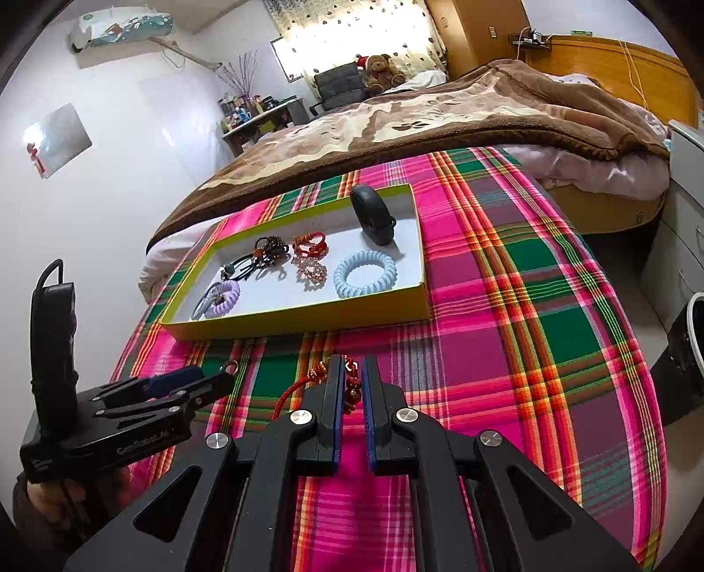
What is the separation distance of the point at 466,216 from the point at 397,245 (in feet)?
0.251

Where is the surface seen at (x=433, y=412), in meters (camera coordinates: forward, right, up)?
(0.138, 0.047, -0.066)

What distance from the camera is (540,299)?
15.5cm

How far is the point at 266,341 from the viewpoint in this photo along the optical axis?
0.727 ft

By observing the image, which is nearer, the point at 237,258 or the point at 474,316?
the point at 474,316

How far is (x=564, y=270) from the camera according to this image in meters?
0.159

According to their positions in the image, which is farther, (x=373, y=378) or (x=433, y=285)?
(x=433, y=285)

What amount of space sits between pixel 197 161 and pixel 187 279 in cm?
205.1

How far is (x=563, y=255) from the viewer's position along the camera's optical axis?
167mm

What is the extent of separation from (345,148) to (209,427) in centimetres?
80.3

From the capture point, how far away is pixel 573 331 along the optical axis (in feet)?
0.422

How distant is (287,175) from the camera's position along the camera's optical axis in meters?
0.573

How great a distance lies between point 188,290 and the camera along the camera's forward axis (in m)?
0.298

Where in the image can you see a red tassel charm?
(349, 383)

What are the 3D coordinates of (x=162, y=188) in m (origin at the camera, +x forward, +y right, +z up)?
(1.411, -1.271, 0.723)

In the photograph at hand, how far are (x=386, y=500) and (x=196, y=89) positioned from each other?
9.464ft

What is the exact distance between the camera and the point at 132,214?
3.867 feet
